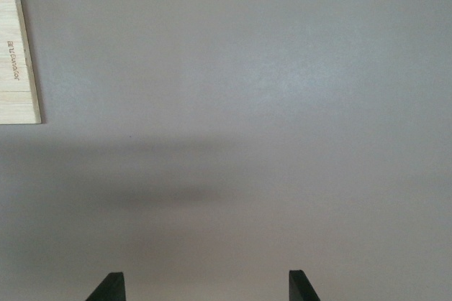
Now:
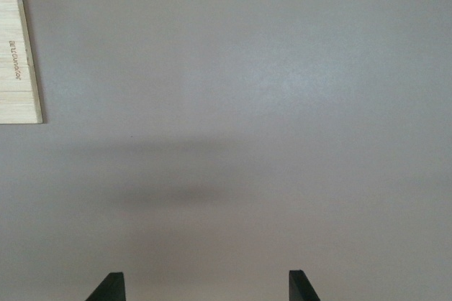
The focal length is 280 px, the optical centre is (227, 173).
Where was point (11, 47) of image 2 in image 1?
[10, 47]
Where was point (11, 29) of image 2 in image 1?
[9, 29]
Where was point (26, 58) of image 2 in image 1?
[25, 58]
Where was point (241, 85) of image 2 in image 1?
[239, 85]
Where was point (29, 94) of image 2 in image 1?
[28, 94]
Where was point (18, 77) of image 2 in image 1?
[16, 78]
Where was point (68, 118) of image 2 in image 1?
[66, 119]
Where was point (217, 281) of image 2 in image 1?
[216, 281]
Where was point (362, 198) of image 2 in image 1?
[361, 198]
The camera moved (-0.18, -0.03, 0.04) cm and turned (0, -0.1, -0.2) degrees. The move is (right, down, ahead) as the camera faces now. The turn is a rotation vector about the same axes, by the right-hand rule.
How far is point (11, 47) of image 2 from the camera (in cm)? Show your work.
Same point in image 1: (10, 47)
Lens distortion: small
Without the rotation = (10, 47) rotated by (0, 0.1, 0.2) degrees = (11, 46)
Shift in y = 46 − 47 = -1 px, too small to triangulate
Depth by eye ≈ 53.3 cm
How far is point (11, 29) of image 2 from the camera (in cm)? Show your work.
Same point in image 1: (9, 29)
Lens distortion: small
Without the rotation = (9, 29) rotated by (0, 0.1, 0.2) degrees = (10, 28)
Shift in x = 10 − 11 = -1 px, too small to triangulate
Depth by eye ≈ 52.5 cm
